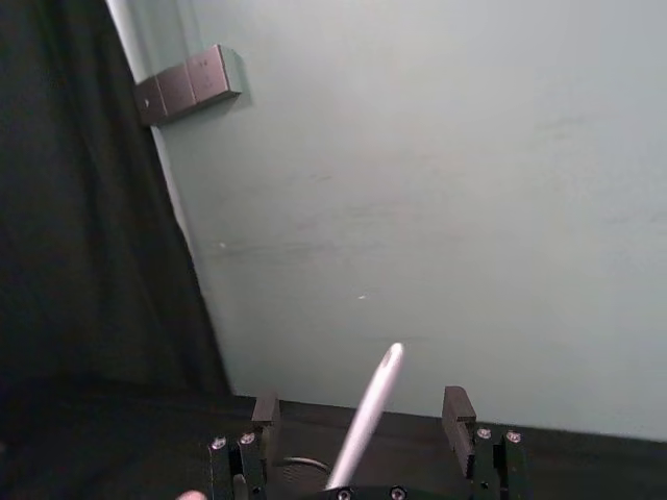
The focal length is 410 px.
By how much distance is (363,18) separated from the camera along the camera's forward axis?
652 millimetres

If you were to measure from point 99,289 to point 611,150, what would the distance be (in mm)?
949

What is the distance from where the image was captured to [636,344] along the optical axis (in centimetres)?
59.4

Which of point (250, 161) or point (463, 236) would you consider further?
point (250, 161)

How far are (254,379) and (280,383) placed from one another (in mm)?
74

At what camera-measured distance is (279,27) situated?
2.364 feet

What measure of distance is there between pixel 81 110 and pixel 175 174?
0.215 meters

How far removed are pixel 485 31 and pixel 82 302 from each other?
88.8 centimetres

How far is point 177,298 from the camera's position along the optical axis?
92.5cm

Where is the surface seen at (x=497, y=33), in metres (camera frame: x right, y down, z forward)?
(0.232, -0.306, 0.572)

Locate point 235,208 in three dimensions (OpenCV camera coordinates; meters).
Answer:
(-0.208, -0.090, 0.874)

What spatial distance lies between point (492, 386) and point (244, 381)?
1.878 feet

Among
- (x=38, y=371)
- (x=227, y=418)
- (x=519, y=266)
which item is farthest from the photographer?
(x=38, y=371)

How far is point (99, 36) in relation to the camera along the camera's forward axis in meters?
0.835

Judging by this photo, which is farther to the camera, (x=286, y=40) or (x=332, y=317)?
(x=332, y=317)

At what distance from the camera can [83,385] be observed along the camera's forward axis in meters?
0.735

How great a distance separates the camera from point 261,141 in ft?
2.624

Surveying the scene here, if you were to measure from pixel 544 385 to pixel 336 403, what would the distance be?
414 mm

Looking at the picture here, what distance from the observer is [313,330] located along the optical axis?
86.0cm

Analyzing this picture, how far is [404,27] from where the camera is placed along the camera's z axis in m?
0.627

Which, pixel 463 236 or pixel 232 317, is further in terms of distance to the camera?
pixel 232 317

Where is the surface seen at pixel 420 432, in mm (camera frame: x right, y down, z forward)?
(92, 191, 429)

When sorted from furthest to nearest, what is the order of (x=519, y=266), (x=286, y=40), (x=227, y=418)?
(x=286, y=40)
(x=519, y=266)
(x=227, y=418)
